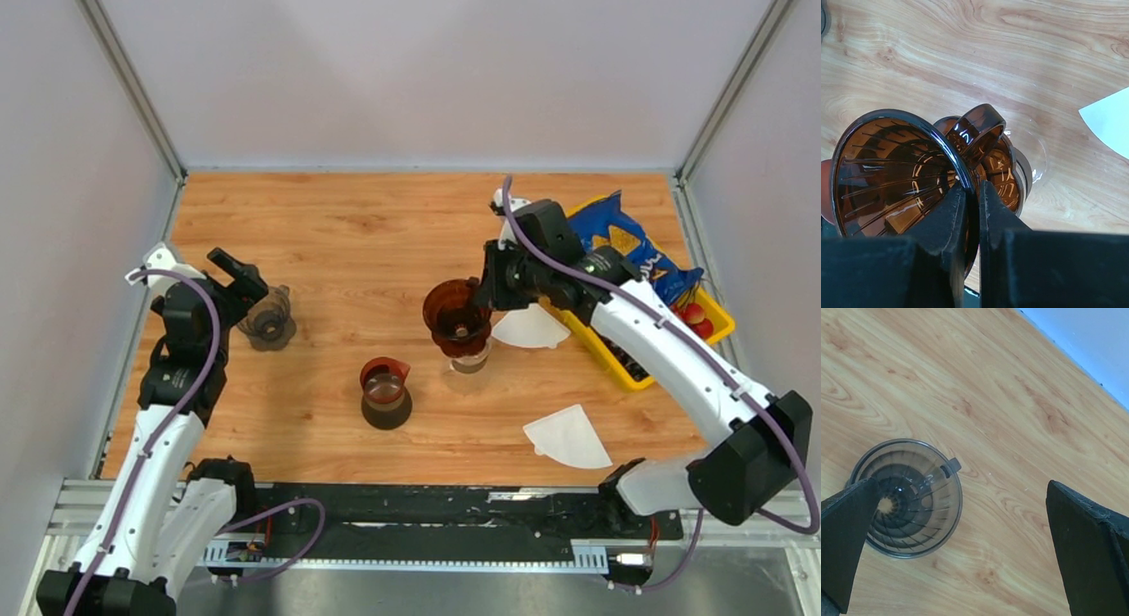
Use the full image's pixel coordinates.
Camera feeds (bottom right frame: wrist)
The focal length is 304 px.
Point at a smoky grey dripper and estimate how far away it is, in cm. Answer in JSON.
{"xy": [915, 497], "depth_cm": 32.2}
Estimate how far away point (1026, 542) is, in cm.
41.4
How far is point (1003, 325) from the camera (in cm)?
51.5
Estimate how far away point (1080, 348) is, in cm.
58.5
